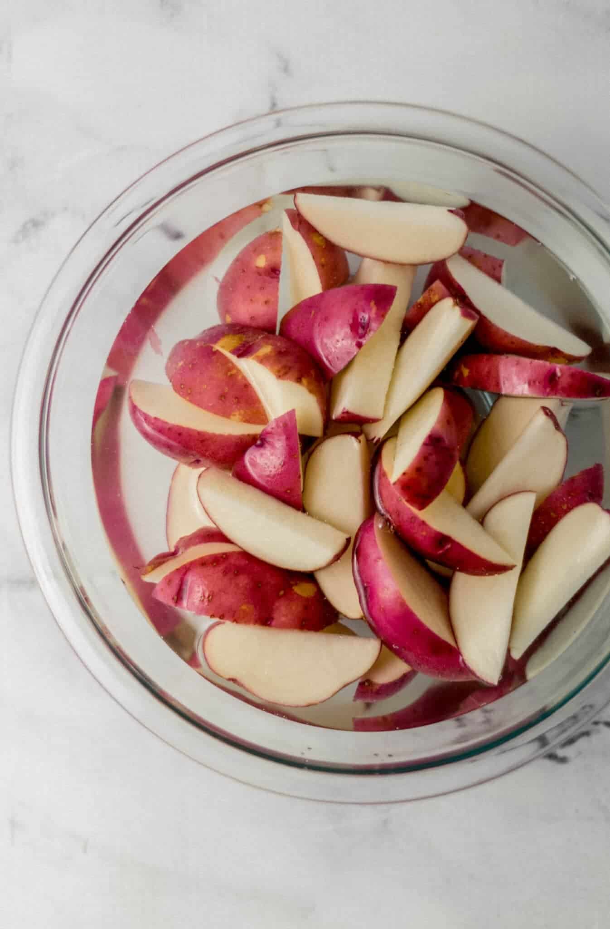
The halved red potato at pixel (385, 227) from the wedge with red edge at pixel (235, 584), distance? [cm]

about 13.7 centimetres

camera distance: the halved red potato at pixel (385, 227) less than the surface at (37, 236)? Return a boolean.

true

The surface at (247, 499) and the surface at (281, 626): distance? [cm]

about 4.7 centimetres

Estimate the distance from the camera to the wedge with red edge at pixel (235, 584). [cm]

about 37.8 centimetres

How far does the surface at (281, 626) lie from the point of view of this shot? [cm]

about 38.3 centimetres

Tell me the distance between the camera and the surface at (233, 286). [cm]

about 40.7 centimetres

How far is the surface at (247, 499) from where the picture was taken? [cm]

about 37.8 centimetres

